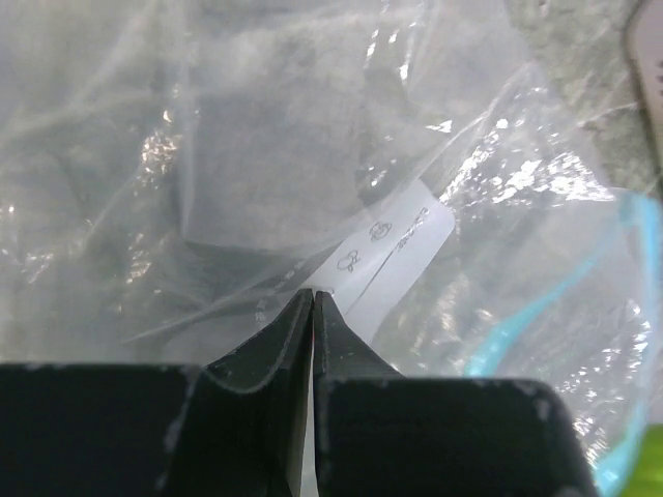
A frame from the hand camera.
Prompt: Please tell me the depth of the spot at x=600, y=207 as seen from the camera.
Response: 10.2 in.

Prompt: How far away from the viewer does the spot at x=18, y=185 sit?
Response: 4.1 in.

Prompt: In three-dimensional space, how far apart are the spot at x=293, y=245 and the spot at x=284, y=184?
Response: 0.9 in.

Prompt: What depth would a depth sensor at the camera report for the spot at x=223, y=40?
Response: 4.6 in.

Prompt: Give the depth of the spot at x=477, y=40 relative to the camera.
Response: 6.4 in.

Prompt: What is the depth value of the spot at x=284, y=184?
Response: 5.6 in.

